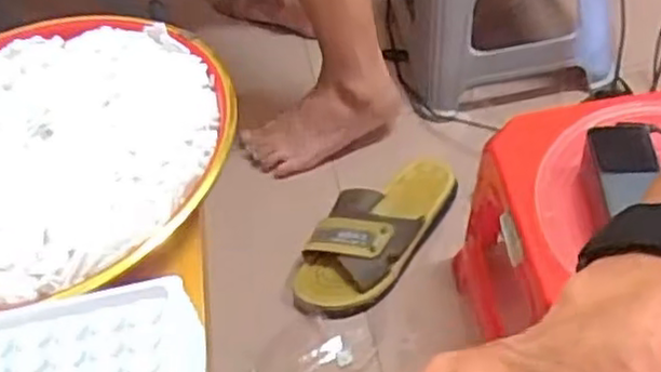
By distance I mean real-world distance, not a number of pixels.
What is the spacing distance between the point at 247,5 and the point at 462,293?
2.122 feet

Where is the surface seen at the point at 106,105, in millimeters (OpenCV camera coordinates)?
(-128, -47, 439)

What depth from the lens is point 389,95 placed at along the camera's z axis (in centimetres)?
105.4

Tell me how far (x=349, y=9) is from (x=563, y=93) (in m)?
0.41

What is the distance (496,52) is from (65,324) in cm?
82.7

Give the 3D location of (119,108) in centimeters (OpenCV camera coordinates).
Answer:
(-12.1, -4.5, 43.9)

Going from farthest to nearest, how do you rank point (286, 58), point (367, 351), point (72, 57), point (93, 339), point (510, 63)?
point (286, 58) → point (510, 63) → point (367, 351) → point (72, 57) → point (93, 339)

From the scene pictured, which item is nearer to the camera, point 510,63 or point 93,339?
point 93,339

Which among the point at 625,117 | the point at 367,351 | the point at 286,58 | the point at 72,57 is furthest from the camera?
the point at 286,58

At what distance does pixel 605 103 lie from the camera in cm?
72.7

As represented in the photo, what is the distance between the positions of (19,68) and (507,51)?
0.74m

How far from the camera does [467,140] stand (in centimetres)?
109.9

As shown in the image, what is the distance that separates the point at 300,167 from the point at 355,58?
0.613ft

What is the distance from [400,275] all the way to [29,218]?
23.27 inches

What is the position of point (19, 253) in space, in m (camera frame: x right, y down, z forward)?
(-0.148, 0.031, 0.375)

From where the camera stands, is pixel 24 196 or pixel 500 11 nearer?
pixel 24 196

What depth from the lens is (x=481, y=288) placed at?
909mm

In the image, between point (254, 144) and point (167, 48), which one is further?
point (254, 144)

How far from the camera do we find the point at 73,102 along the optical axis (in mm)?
435

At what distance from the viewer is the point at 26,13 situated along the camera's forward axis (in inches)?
44.87

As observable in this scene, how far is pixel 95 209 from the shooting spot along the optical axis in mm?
395

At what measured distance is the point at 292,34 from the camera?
4.143 feet

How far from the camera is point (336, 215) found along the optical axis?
945 millimetres
